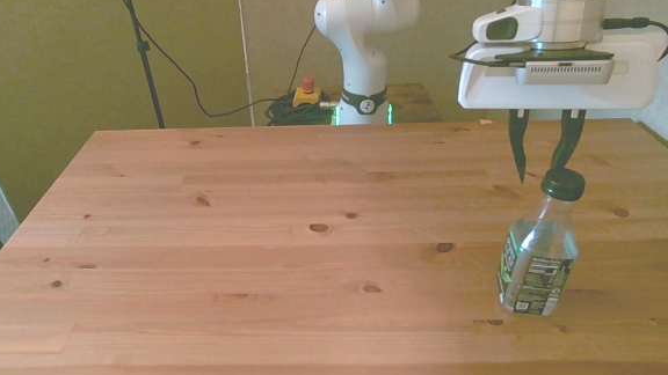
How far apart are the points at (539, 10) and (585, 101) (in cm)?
11.8
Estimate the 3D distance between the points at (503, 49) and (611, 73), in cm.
11.4
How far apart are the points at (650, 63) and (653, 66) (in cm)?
0.5
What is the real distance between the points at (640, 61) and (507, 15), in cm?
14.3
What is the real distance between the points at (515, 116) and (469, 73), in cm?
7.8
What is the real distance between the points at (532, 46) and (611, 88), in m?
0.094
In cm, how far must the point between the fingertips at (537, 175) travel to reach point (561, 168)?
3.0
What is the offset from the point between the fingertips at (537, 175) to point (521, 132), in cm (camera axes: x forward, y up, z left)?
-2.4, 5.2, 3.2
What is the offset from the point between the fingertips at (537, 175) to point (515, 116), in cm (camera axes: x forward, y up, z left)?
-2.9, 7.1, 4.1
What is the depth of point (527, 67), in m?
0.514
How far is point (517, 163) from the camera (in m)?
0.561
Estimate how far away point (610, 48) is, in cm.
47.9
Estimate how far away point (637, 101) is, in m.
0.490
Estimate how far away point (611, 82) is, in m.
0.491
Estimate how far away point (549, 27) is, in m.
0.469
